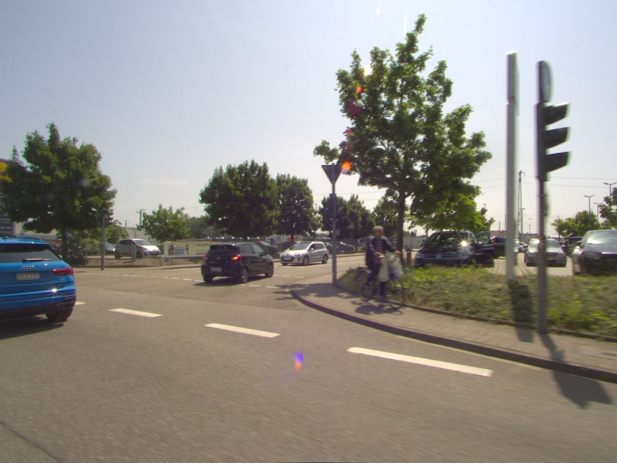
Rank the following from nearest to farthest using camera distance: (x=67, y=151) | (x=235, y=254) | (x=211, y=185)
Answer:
1. (x=235, y=254)
2. (x=67, y=151)
3. (x=211, y=185)

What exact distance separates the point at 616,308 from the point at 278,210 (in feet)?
109

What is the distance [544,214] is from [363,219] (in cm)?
4865

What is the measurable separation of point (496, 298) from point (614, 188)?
137 feet

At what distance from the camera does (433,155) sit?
13541 millimetres

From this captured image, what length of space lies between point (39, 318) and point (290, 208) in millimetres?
31814

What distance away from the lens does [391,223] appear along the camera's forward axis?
6646 centimetres

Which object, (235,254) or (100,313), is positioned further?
(235,254)

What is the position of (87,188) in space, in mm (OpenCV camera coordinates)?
(-14277, -2624, 24926)

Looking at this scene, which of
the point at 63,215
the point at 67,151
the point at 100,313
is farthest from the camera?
the point at 67,151

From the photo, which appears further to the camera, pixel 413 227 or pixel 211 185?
pixel 211 185

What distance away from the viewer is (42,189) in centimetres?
2336

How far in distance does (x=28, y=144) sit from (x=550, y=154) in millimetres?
28460

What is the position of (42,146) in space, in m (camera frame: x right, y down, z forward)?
(-16.40, -5.07, 24.01)

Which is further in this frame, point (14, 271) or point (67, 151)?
point (67, 151)

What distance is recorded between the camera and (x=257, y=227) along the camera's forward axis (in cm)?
3232

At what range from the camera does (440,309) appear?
7342 mm

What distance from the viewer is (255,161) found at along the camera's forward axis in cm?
3421

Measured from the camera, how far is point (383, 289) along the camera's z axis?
8002 mm

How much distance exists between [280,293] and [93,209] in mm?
20510

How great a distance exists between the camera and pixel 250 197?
32081mm

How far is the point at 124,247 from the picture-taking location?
28764 millimetres

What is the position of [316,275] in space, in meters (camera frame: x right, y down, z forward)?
(0.36, 1.95, 17.38)
